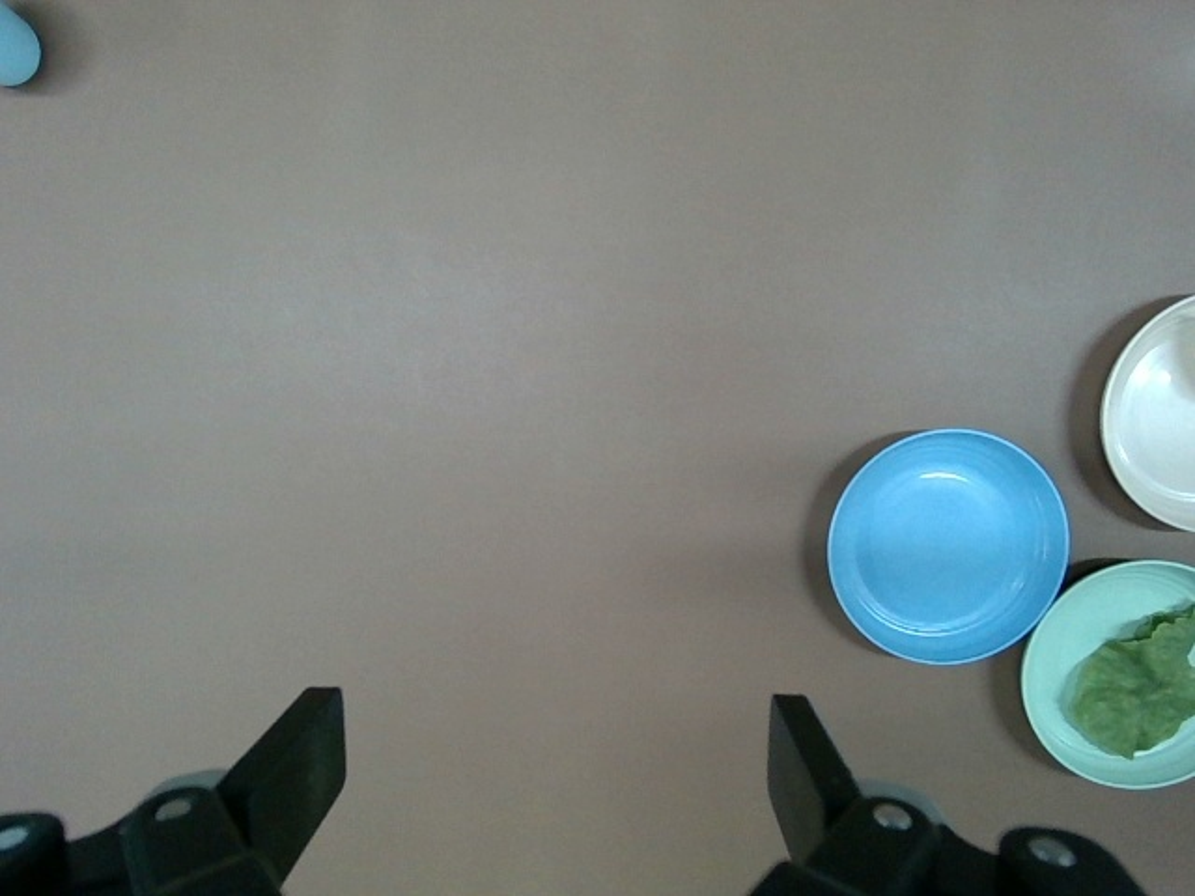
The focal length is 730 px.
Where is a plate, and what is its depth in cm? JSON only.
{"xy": [947, 551], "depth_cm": 61.0}
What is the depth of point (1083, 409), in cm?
60.3
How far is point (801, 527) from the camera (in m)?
0.620
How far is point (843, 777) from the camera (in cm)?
11.8
